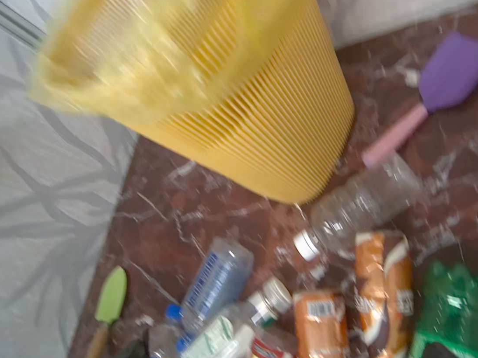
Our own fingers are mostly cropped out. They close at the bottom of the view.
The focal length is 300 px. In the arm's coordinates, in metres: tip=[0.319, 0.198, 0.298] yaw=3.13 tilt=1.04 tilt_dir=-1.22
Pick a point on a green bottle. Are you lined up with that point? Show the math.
Green bottle: at (459, 296)
Where the gripper would land if lowered straight down: (418, 348)
Gap right in the picture ~ 0.052 m
Gap up in the picture ~ 0.041 m
Picture right, in the arm's axes = (cos(yaw), sin(yaw)) = (cos(3.13), sin(3.13)) = (-1.000, 0.012)
Picture up, in the arm's axes = (-sin(yaw), cos(yaw)) = (-0.012, -1.000)
Move = gap right * picture right + gap up * picture up = 0.052 * (-1.000, 0.012) + 0.041 * (-0.012, -1.000) = (-0.052, -0.040) m
Goal = tip + move = (0.319, 0.198) + (-0.052, -0.040) = (0.267, 0.158) m
Distance to move = sqrt((-0.052)**2 + (-0.040)**2) = 0.066 m
Lined up (within 0.02 m)? 0.066 >= 0.02, so no
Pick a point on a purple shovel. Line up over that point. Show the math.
Purple shovel: at (462, 59)
Where the gripper would land if lowered straight down: (418, 348)
Gap right in the picture ~ 0.120 m
Gap up in the picture ~ 0.307 m
Picture right, in the arm's axes = (cos(yaw), sin(yaw)) = (cos(3.13), sin(3.13)) = (-1.000, 0.012)
Picture up, in the arm's axes = (-sin(yaw), cos(yaw)) = (-0.012, -1.000)
Move = gap right * picture right + gap up * picture up = 0.120 * (-1.000, 0.012) + 0.307 * (-0.012, -1.000) = (-0.124, -0.306) m
Goal = tip + move = (0.319, 0.198) + (-0.124, -0.306) = (0.195, -0.108) m
Distance to move = sqrt((-0.124)**2 + (-0.306)**2) = 0.330 m
Lined up before moving (within 0.02 m)? 0.330 >= 0.02, so no
